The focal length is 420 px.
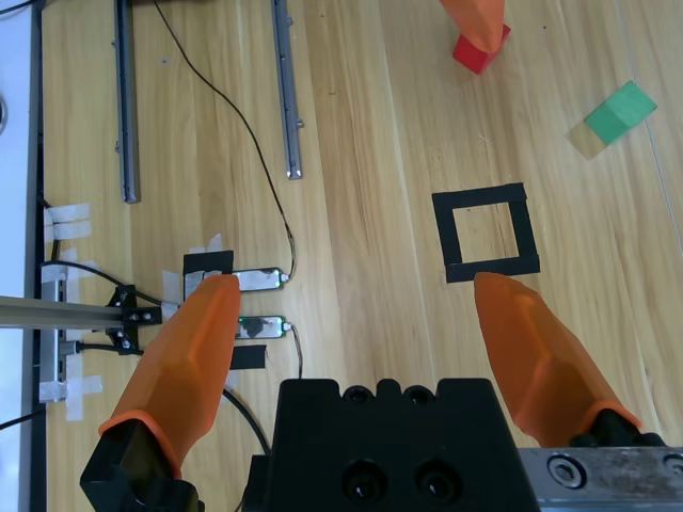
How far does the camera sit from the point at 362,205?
46.8cm

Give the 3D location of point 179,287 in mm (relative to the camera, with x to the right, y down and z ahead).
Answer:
(-177, 25, 457)

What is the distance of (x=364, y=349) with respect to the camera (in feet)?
1.45

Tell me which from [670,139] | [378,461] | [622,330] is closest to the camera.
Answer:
[378,461]

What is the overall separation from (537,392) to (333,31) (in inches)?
20.06

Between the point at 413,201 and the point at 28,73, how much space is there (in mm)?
489

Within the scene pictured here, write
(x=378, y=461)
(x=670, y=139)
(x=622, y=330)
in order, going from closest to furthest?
(x=378, y=461) < (x=622, y=330) < (x=670, y=139)

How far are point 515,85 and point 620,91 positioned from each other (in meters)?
0.11

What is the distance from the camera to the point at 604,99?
1.569 feet

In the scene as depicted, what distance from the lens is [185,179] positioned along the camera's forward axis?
0.48 m

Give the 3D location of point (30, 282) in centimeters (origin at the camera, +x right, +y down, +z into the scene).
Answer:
(-34.9, 1.9, 46.5)

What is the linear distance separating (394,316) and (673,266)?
306mm

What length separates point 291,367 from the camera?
0.44 meters

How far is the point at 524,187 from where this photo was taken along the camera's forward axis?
465mm

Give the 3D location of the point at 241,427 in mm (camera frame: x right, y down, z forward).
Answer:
(-104, 169, 434)

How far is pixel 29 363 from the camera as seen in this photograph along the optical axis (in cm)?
44.8

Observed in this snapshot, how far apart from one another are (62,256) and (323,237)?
0.975 feet

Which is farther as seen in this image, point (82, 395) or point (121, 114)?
point (121, 114)

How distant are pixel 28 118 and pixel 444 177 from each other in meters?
0.49

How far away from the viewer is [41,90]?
0.50 metres

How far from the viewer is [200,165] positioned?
48.1cm

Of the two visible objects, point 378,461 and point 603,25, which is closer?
point 378,461

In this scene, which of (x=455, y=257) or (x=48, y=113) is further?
(x=48, y=113)
